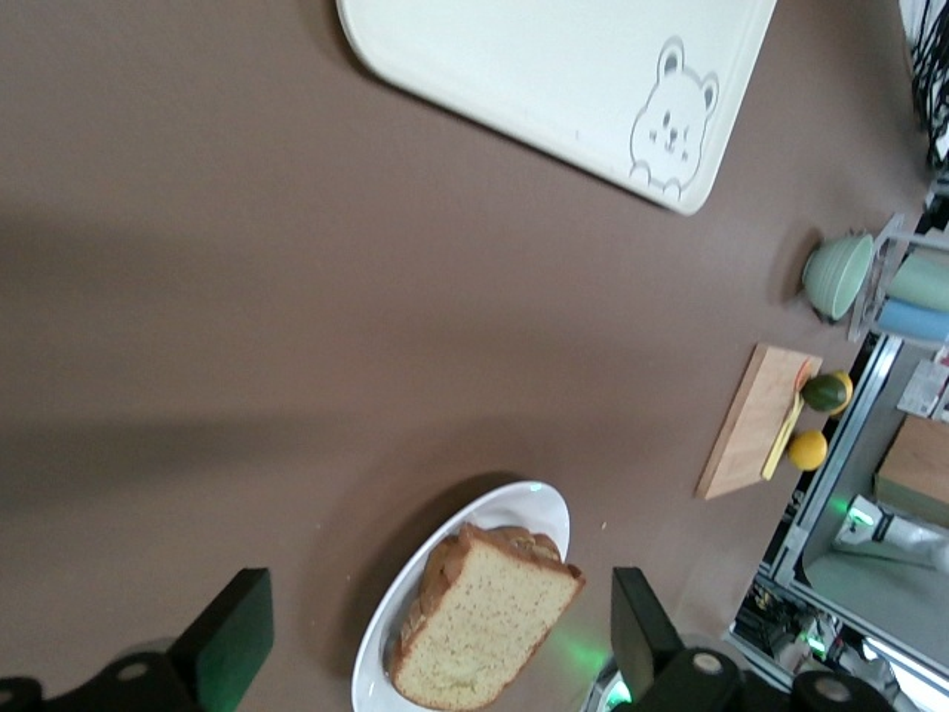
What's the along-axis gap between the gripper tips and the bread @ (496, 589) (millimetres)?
238mm
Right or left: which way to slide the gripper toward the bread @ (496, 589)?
right
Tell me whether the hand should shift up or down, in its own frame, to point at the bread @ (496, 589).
down
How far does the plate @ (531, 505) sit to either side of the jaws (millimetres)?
right 52mm
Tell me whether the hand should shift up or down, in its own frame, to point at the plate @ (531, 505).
down
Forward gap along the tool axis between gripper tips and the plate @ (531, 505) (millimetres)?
292mm
